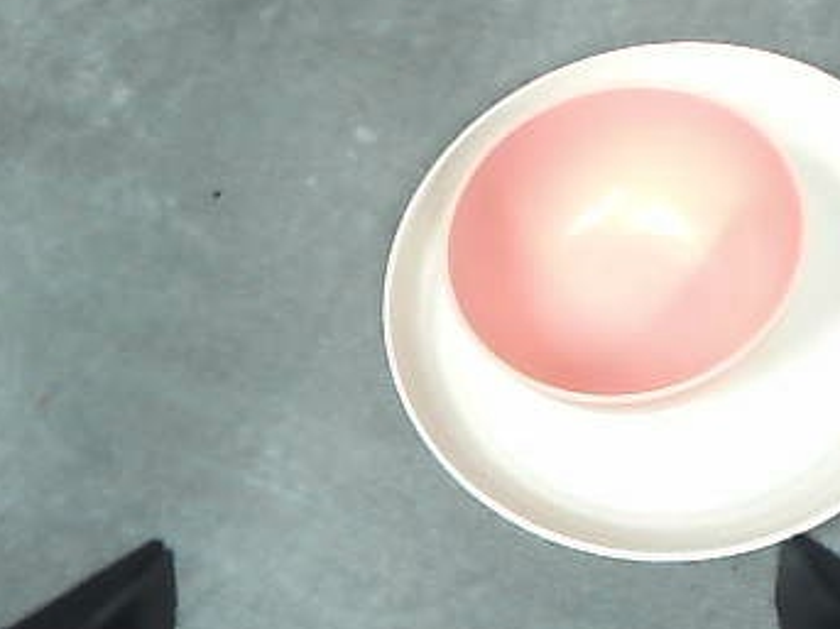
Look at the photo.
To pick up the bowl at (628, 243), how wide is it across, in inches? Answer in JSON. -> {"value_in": 5}
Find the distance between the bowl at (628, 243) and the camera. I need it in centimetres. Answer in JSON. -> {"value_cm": 43}
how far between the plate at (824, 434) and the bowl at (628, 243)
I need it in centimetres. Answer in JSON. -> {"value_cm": 10}
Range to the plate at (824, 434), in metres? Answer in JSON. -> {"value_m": 0.37}
